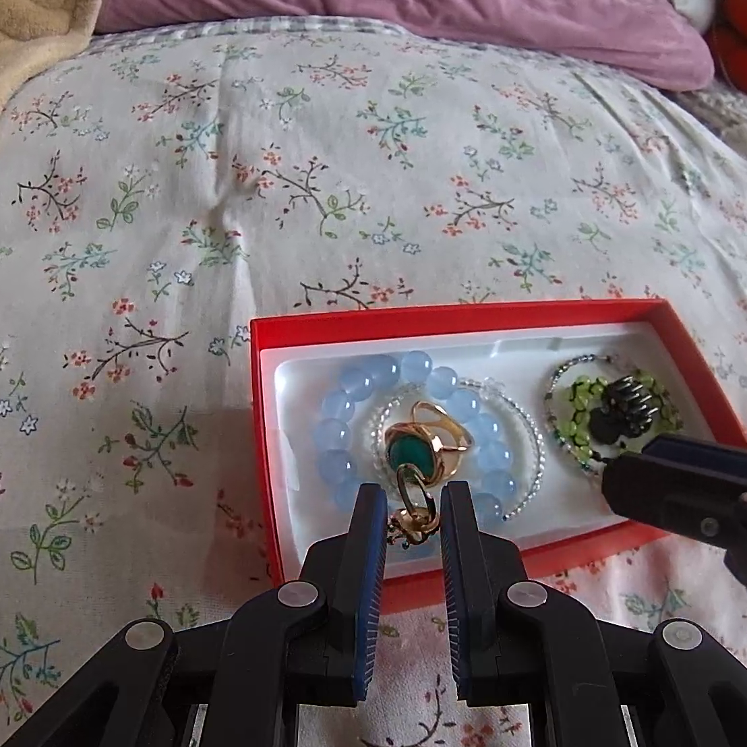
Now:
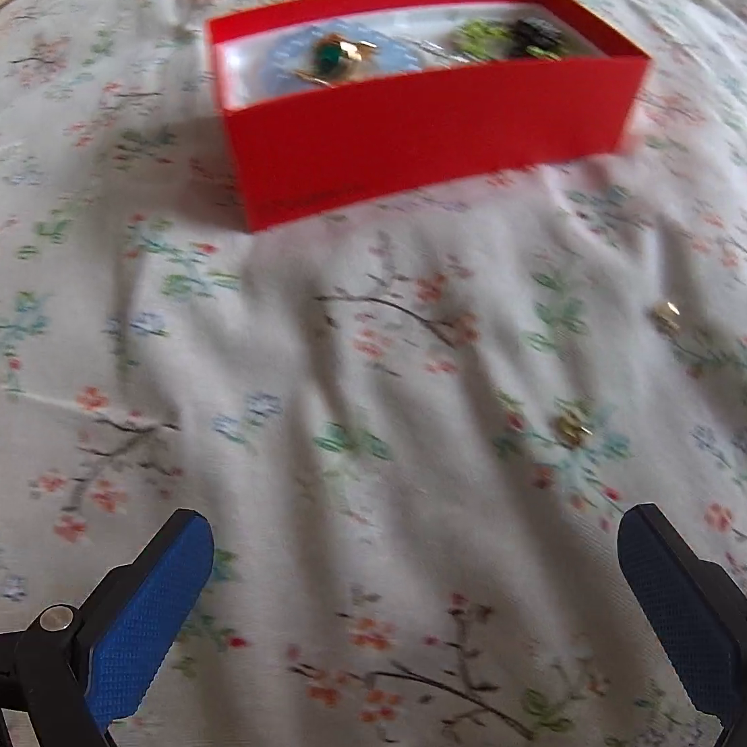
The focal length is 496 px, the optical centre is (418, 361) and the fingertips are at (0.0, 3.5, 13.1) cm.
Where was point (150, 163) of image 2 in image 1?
[164, 481]
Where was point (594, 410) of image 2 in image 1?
out of view
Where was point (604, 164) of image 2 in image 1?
[669, 550]
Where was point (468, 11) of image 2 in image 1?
[571, 336]
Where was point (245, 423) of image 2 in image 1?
out of view
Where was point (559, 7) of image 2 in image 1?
[667, 334]
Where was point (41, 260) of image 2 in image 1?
[38, 586]
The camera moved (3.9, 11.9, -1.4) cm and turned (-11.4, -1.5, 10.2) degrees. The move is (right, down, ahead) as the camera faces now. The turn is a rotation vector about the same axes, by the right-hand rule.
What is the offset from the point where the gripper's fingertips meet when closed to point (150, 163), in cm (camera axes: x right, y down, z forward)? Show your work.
Match in image 1: (164, 481)
Lens distortion: too large to triangulate
Depth ≈ 19.1 cm
Right of the camera ≈ -12.4 cm
Down from the camera ≈ -9.1 cm
From the fingertips = (right, down, depth) − fingertips = (-12.4, -9.1, 19.1) − (0.0, 3.5, 13.1) = (-12.4, -12.6, 6.0) cm
Is that point where the fingertips would close? no
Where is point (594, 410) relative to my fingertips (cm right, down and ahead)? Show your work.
Match in image 1: out of view, so can't triangulate
Depth ≈ 15.4 cm
Right of the camera ≈ 5.7 cm
Down from the camera ≈ 1.6 cm
From the fingertips = (right, down, depth) − fingertips = (5.7, 1.6, 15.4) − (0.0, 3.5, 13.1) = (5.7, -1.9, 2.3) cm
Is that point where the fingertips would close? no
